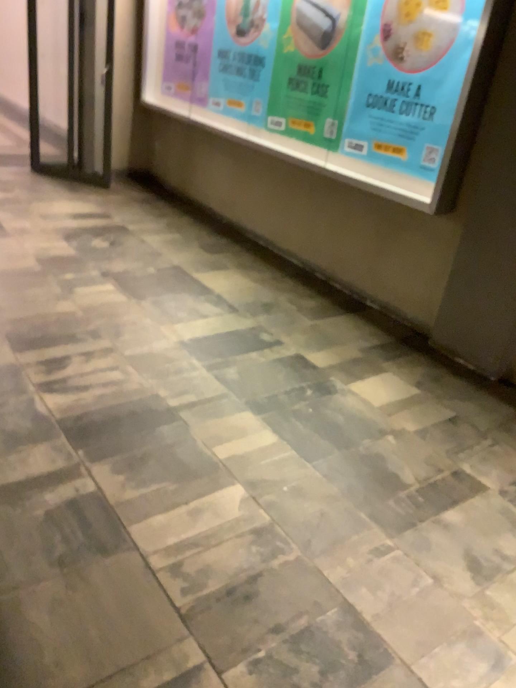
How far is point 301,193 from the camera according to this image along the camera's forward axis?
14.1 ft

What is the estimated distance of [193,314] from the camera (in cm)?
324

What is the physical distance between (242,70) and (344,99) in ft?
4.11

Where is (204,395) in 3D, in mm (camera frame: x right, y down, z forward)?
(-236, 262, 2580)

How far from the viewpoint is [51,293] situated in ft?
10.6

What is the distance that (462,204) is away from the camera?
3.12 m

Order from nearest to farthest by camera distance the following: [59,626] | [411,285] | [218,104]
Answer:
[59,626]
[411,285]
[218,104]

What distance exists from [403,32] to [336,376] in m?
2.02

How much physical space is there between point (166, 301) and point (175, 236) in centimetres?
105

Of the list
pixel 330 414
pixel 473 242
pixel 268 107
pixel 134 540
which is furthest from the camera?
pixel 268 107

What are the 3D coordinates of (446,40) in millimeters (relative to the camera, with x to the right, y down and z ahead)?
(1011, -1584, 3084)

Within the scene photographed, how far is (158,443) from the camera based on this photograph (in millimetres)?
2242

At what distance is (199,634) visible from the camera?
157 cm

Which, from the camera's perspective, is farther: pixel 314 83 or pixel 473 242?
pixel 314 83

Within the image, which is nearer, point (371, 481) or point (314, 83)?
point (371, 481)

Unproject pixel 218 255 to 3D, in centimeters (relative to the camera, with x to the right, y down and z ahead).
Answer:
(-28, -58, 412)

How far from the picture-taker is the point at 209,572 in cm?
175

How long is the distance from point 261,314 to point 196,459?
134 centimetres

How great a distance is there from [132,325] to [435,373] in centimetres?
164

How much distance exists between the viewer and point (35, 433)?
7.25 ft

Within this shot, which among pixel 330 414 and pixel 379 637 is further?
pixel 330 414

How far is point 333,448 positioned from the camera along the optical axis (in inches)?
93.6

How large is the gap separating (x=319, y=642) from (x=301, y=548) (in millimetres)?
325
